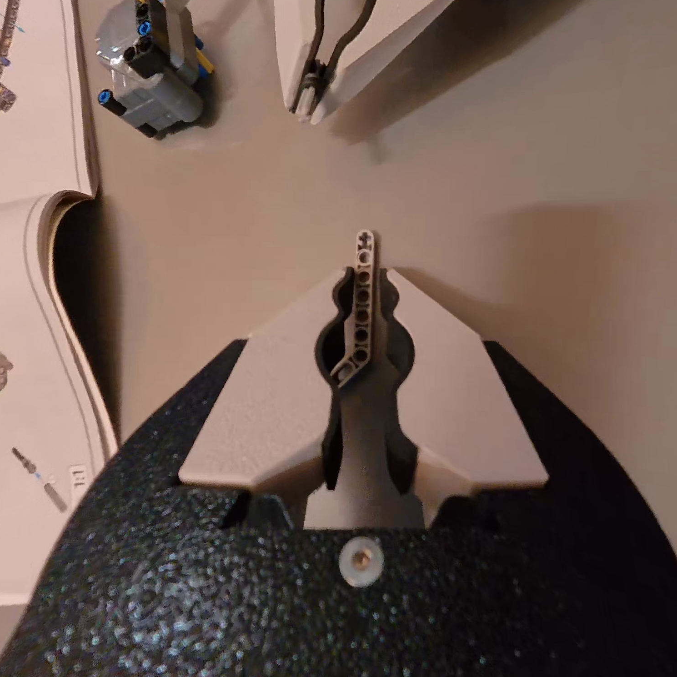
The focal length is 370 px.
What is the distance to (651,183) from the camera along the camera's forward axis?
130 mm

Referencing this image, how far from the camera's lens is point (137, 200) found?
0.590 feet

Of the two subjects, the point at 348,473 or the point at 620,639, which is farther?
the point at 348,473

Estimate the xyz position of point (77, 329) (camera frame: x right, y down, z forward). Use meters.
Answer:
(-0.123, -0.006, 0.185)

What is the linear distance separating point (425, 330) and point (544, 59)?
0.137 meters

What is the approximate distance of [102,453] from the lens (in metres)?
0.177

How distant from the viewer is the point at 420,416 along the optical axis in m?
0.076

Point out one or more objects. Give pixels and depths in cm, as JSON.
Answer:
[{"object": "grey bent beam", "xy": [363, 313], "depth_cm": 15.0}]

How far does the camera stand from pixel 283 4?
0.343 ft

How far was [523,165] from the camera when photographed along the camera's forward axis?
14.1cm

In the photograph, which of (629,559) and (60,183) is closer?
(629,559)

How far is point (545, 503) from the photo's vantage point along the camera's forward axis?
0.200 feet

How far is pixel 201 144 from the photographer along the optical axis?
173 mm

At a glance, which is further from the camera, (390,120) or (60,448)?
(60,448)

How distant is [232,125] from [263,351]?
5.20 inches

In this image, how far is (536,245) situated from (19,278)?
20.9 cm

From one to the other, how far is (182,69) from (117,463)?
0.157m

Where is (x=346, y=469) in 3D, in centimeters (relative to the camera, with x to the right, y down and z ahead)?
(0.5, 5.3, 15.7)
